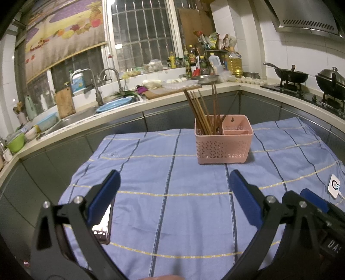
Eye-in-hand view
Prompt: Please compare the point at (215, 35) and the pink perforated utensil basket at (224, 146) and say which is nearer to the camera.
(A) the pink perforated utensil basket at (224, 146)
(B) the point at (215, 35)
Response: (A) the pink perforated utensil basket at (224, 146)

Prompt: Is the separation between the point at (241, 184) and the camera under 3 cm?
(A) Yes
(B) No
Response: (B) No

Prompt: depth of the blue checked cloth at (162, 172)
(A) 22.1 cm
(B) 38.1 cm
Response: (B) 38.1 cm

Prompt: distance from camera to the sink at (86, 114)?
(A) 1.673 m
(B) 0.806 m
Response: (B) 0.806 m

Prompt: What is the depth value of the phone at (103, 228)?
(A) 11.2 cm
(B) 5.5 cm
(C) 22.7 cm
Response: (C) 22.7 cm

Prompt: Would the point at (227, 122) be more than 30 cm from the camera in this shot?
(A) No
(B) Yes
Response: (B) Yes

